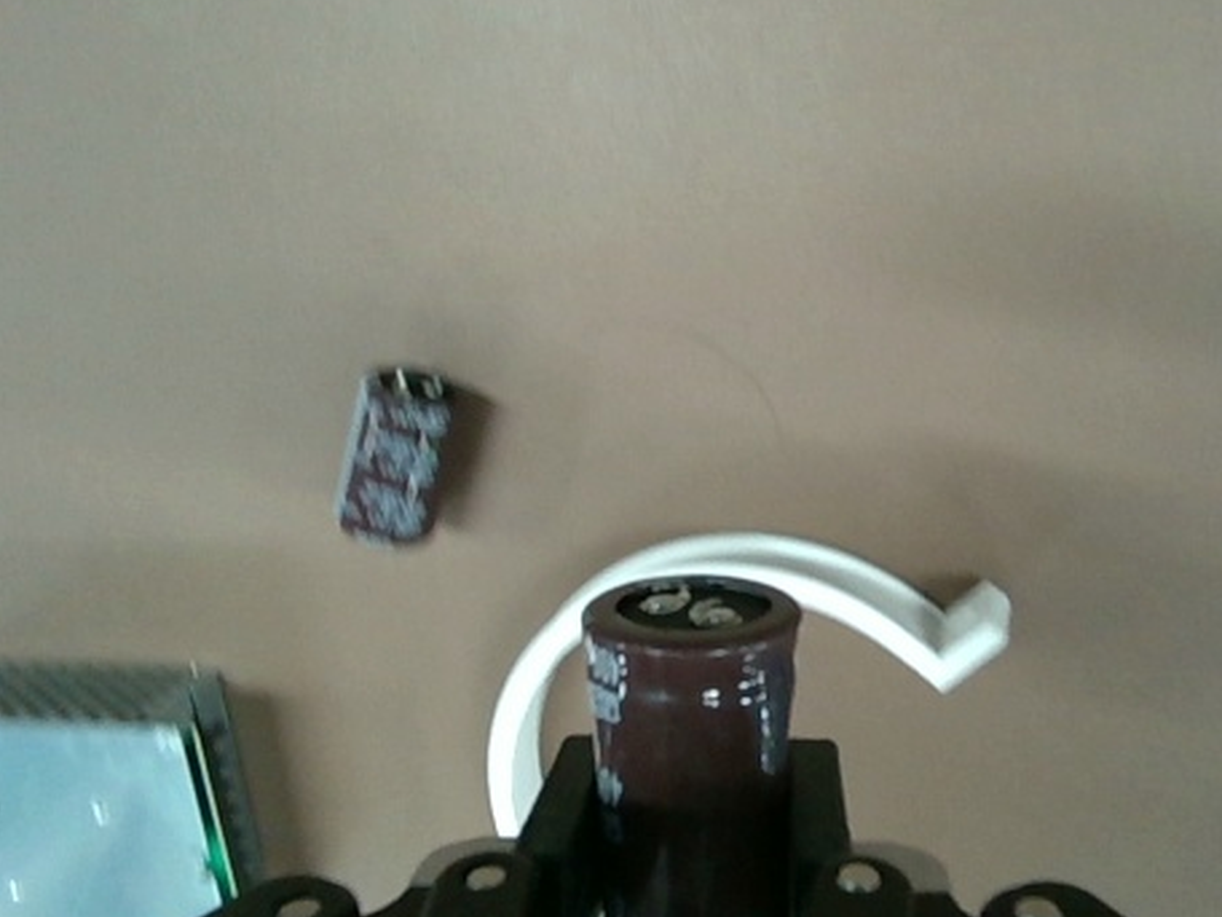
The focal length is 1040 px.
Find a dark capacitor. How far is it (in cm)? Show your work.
Pixel: (692, 821)
Edges: (604, 824), (789, 824)
Apparent size = 789 - 604 = 185 px
True size ~ 2.4 cm
Depth = focal length * true size / apparent size = 1040 * 2.4 / 185 = 13.5 cm
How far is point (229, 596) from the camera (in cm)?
34.6
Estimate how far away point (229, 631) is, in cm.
35.0
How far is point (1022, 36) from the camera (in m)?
0.262
